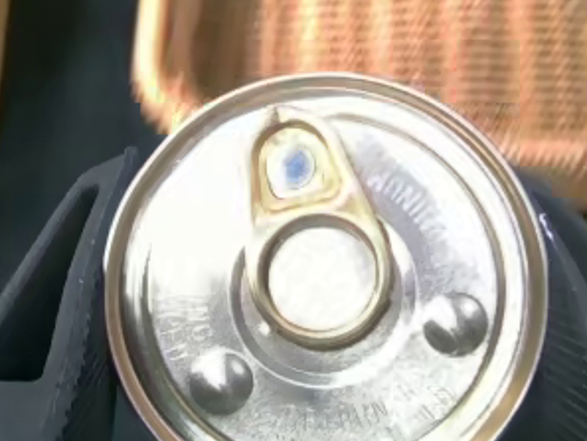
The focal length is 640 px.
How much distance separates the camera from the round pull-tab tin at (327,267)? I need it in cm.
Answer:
9.9 cm.
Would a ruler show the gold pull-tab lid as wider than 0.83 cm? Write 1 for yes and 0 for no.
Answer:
1
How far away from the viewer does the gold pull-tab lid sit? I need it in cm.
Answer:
10.1 cm.
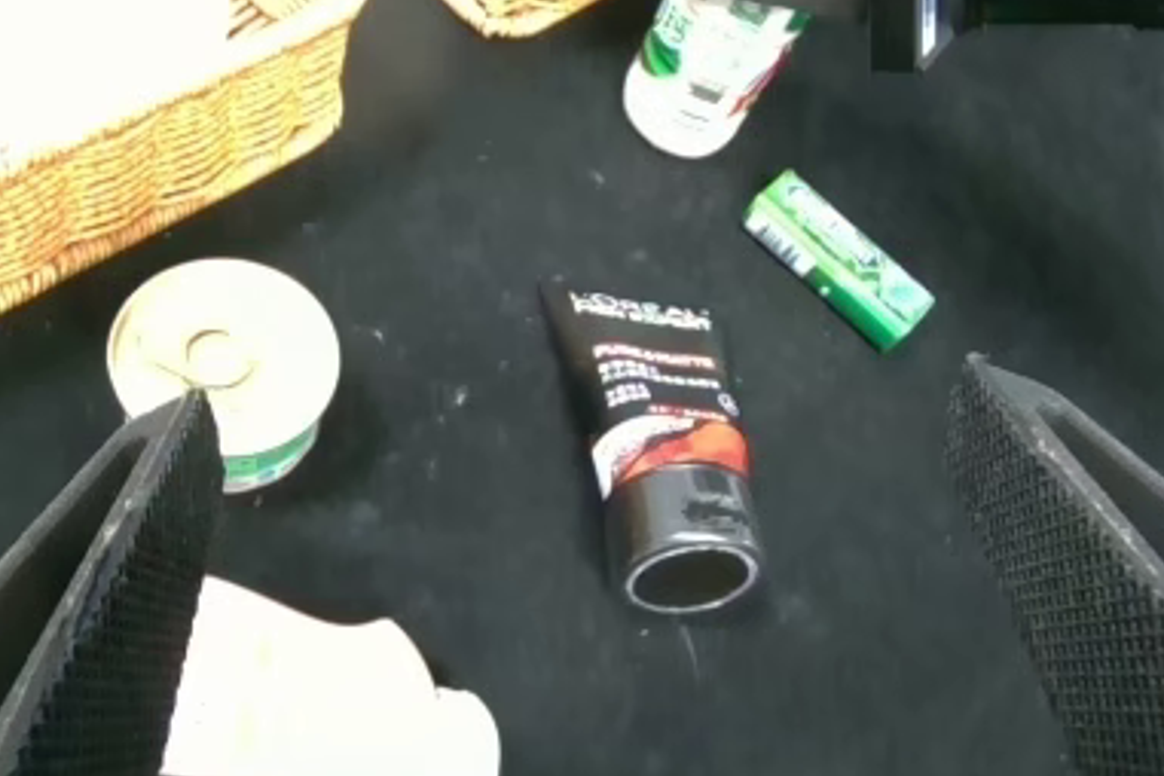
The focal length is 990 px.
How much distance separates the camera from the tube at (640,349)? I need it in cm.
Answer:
34.3 cm.
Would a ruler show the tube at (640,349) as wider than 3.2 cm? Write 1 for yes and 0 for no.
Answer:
1
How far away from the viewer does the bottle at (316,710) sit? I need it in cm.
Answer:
26.1 cm.
